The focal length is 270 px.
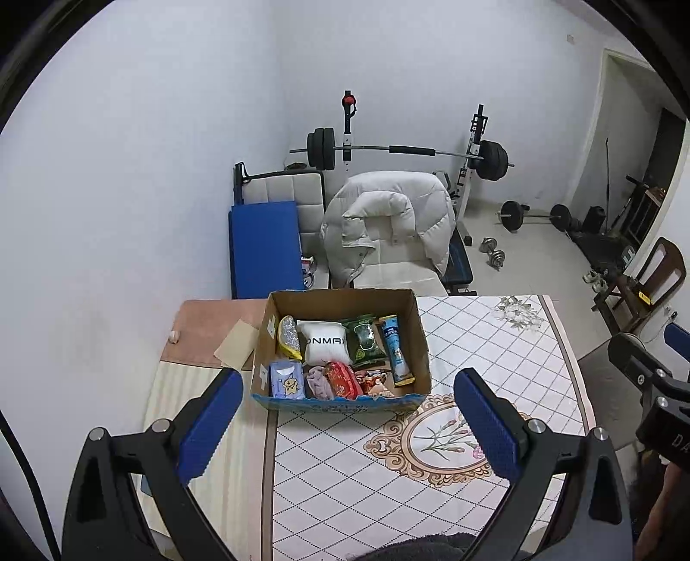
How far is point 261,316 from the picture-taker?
0.692 meters

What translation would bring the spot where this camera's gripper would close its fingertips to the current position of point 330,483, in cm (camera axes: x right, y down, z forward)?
(-3.6, 34.2, 29.3)

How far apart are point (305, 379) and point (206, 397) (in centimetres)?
50.4

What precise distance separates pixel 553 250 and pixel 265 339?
270.0 centimetres

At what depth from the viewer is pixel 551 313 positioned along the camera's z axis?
2.187 ft

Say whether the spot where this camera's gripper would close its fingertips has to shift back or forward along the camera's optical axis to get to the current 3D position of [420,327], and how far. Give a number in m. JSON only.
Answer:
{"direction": "forward", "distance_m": 0.413}

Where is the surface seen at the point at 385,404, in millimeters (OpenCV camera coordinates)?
(69, 209, 461)

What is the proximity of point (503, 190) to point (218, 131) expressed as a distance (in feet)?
8.345

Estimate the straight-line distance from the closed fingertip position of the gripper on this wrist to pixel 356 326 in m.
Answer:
0.466

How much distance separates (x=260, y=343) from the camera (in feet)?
1.731

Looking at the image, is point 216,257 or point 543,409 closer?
point 543,409

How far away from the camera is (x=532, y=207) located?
2.307m

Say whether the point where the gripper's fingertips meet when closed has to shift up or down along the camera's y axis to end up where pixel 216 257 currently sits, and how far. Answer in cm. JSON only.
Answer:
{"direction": "up", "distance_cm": 17.3}

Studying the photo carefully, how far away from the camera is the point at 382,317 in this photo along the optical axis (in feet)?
2.108

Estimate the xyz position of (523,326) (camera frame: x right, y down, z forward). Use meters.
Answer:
(0.513, 0.100, 0.646)

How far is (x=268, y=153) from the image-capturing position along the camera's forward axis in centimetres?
144.0

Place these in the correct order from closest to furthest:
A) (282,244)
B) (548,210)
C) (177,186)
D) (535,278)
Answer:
(177,186) → (282,244) → (535,278) → (548,210)

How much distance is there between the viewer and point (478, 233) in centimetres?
210.1

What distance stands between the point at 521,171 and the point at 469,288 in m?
1.504

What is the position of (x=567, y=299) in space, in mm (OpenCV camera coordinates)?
(1782, 54, 1604)

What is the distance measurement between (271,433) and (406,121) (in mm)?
2199

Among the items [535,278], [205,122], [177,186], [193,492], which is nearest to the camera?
[193,492]

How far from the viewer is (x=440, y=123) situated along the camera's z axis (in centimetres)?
175.7

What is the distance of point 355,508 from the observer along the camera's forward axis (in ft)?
1.265

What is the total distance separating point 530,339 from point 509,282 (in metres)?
1.312

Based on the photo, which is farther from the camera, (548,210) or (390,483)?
(548,210)

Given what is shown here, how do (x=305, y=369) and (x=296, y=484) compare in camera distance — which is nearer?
(x=296, y=484)
